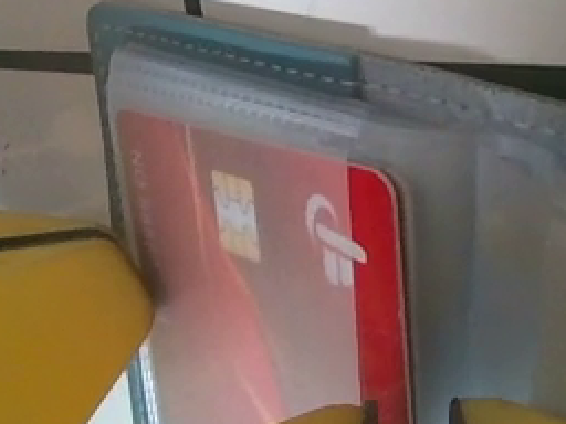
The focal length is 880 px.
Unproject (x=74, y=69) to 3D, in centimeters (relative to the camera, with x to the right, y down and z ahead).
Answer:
(-3.6, -2.5, 15.7)

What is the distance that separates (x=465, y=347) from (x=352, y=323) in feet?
0.05

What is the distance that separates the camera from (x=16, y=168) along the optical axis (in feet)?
0.63

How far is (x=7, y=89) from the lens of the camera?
7.14 inches

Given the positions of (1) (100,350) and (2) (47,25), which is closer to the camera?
(1) (100,350)

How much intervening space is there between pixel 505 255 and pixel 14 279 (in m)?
0.07

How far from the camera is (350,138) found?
9.1cm

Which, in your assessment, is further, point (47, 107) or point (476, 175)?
point (47, 107)

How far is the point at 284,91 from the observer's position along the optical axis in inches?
4.01

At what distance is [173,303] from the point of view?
130mm

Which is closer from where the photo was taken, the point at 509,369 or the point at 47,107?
the point at 509,369

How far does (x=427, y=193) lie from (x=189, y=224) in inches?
1.71

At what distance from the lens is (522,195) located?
80mm

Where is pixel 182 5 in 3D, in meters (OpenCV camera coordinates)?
(-0.014, -0.029, 0.124)

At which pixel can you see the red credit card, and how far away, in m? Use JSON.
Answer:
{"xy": [253, 294], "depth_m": 0.113}

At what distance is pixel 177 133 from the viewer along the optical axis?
0.12 meters

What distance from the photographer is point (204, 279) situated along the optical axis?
0.397ft
